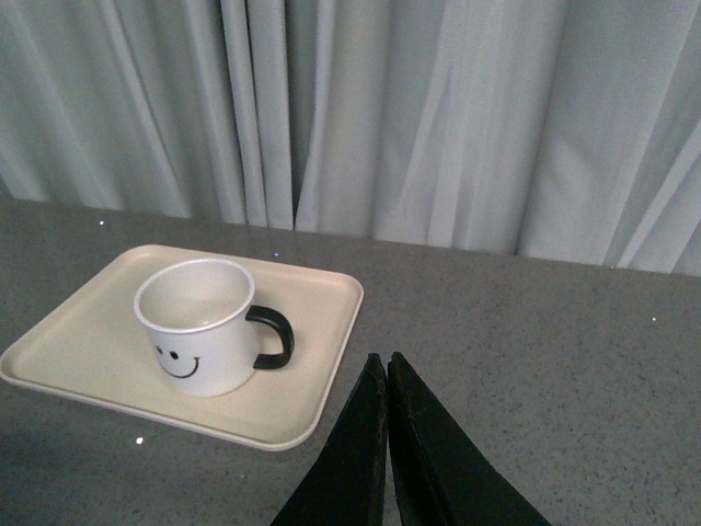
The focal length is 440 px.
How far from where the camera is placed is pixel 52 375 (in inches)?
15.64

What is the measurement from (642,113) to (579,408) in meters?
0.279

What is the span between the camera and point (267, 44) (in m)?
0.469

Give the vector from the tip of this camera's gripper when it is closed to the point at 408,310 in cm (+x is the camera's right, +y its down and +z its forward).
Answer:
(5.4, 2.4, 37.5)

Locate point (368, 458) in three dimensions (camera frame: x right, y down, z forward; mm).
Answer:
(3, 29, 67)

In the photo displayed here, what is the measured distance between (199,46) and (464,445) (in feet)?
1.743

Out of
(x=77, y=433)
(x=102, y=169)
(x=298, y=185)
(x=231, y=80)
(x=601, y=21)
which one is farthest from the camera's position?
(x=102, y=169)

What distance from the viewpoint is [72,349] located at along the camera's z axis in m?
0.425

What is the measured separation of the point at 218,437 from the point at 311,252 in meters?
0.284

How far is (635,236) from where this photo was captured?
50.1 cm

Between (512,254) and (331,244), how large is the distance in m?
0.247

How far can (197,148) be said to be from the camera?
23.50 inches

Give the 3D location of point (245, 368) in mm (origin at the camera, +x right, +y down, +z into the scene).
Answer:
(-91, 87, 377)

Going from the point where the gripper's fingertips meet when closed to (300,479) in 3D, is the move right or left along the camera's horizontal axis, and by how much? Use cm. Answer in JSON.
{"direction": "left", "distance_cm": 4.5}

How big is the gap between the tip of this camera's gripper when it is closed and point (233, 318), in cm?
25.0

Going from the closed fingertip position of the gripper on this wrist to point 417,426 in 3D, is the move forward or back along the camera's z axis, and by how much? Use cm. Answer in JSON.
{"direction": "back", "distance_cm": 2.6}

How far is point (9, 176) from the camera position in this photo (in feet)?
2.252

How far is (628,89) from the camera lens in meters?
0.401

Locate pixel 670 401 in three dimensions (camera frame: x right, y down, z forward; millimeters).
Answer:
(277, 115, 374)

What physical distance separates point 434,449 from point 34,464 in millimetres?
381

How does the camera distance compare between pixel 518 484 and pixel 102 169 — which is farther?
pixel 102 169

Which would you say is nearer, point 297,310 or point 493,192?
point 297,310

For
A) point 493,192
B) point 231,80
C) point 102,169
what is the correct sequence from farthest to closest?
point 102,169 > point 493,192 > point 231,80

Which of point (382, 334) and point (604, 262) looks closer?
point (382, 334)

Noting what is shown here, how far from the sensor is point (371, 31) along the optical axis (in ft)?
1.493

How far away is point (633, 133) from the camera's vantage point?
16.54 inches

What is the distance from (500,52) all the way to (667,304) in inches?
13.06
